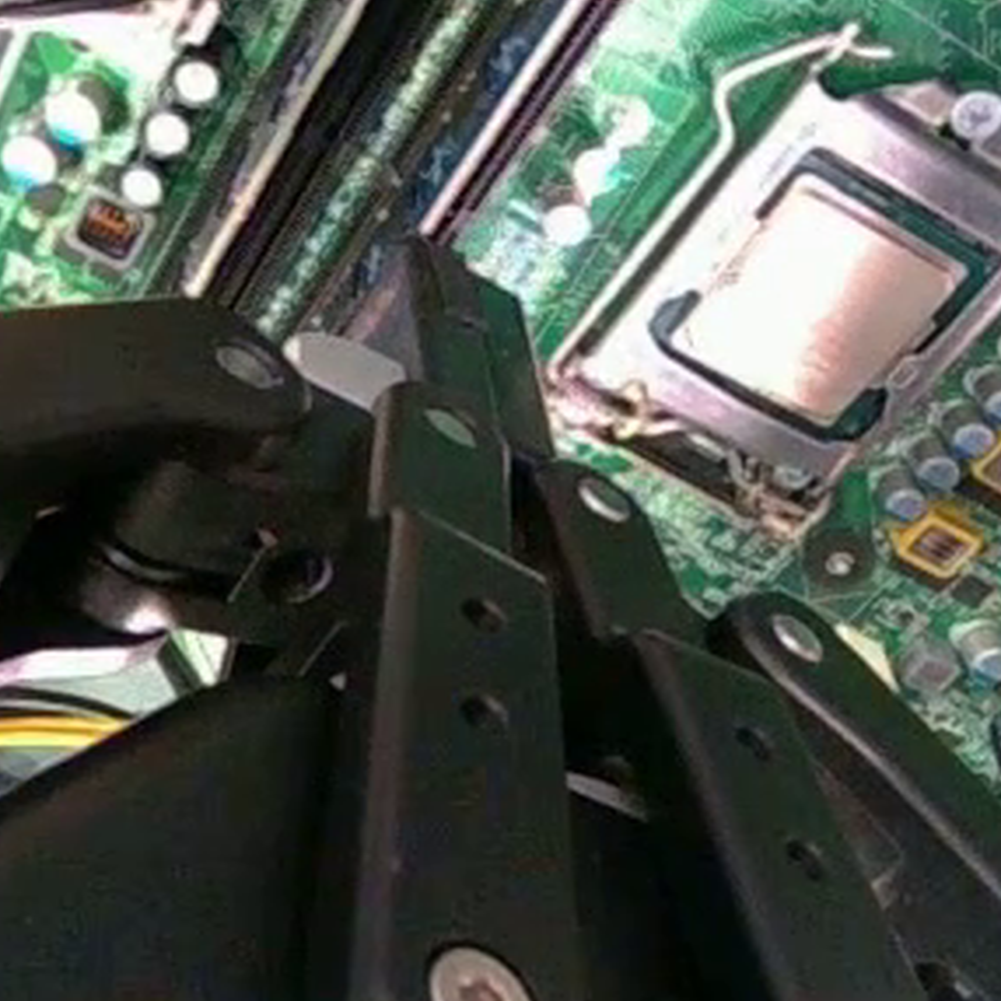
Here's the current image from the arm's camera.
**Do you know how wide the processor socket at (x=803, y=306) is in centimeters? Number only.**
6.6

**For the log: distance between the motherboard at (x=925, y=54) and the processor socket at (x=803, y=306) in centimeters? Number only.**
3.8

